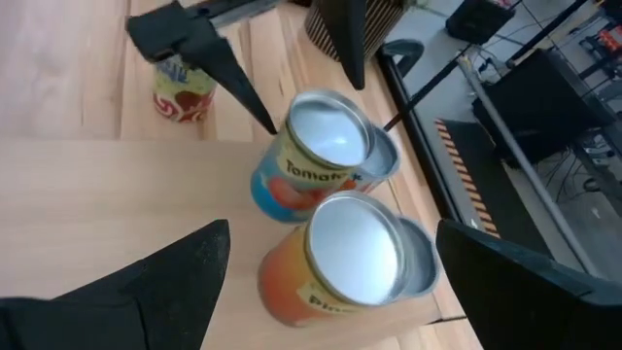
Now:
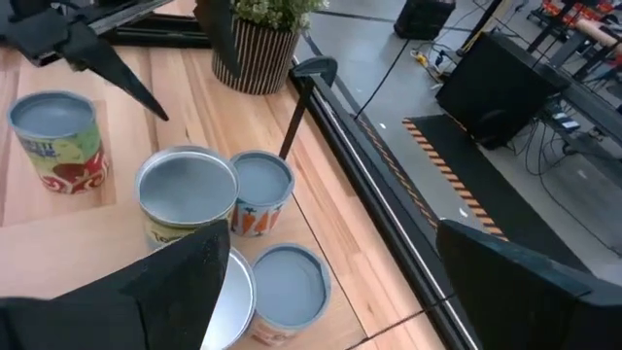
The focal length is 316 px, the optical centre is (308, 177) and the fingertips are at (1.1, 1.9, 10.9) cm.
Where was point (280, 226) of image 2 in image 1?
[375, 195]
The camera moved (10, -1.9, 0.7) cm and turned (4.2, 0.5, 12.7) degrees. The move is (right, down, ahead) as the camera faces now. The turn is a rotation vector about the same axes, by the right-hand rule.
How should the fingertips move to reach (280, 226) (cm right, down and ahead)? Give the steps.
Same point in image 1: (375, 195)
Lens distortion: small
Without the rotation = (375, 195) rotated by (-4.2, -0.5, -12.7) degrees = (377, 203)
Shift in x = 377 - 280 = 97 px
Pixels from centre = 377 - 308 = 69 px
Depth = (focal length * move right - pixels from centre * move ahead) / shift = (316 * 10 - 69 * 0.7) / 97 = (3160 - 48.3) / 97 = 3111.7 / 97 = 32.1 cm
Right of the camera = (x - centre x) * depth / focal length = (280 - 308) * 32.1 / 316 = -2.8 cm
Down from the camera = (y - centre y) * depth / focal length = (226 - 177) * 32.1 / 316 = 5.0 cm
From the fingertips = (right, down, depth) - fingertips = (-2.8, 5.0, 32.1) - (1.1, 1.9, 10.9) = (-3.9, 3.1, 21.2) cm
Between the fingers? no
